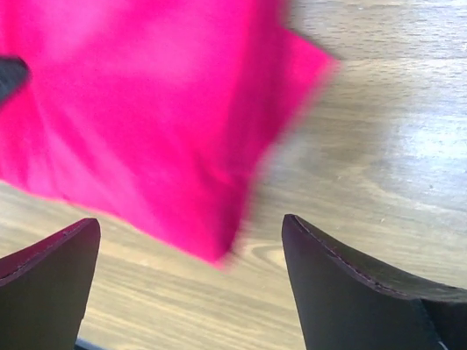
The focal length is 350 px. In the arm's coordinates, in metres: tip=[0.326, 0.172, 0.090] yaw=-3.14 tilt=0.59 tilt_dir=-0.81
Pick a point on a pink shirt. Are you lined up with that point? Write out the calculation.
Pink shirt: at (147, 97)
Where the gripper would land: (235, 170)
Error right in the image ~ -0.051 m
Error up in the image ~ 0.039 m
Image right, in the arm's axes = (cos(yaw), sin(yaw)) = (cos(-3.14), sin(-3.14)) = (-1.000, -0.002)
Image up, in the arm's axes = (-sin(yaw), cos(yaw)) = (0.002, -1.000)
Move = error right * image right + error up * image up = -0.051 * (-1.000, -0.002) + 0.039 * (0.002, -1.000) = (0.051, -0.039) m
Goal = tip + move = (0.326, 0.172) + (0.051, -0.039) = (0.377, 0.133) m
Distance to move = sqrt(0.051**2 + (-0.039)**2) = 0.064 m
Lined up (within 0.02 m)? 0.064 >= 0.02, so no
